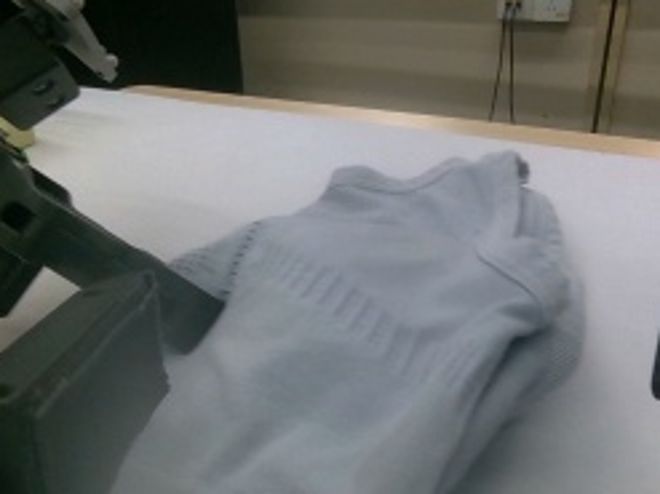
The spot at 212,14 sits 1.38 m from the camera.
Depth-wise, the spot at 629,161 exceeds the spot at 599,225 by 0.07 m.
Of the spot at 343,20 and the spot at 551,156, the one nearer the lens is the spot at 551,156.
Of the spot at 458,12 and the spot at 332,73, the more remote from the camera is the spot at 332,73.
Measured point to point, the spot at 212,14 and the spot at 599,225 are 1.26 m apart.
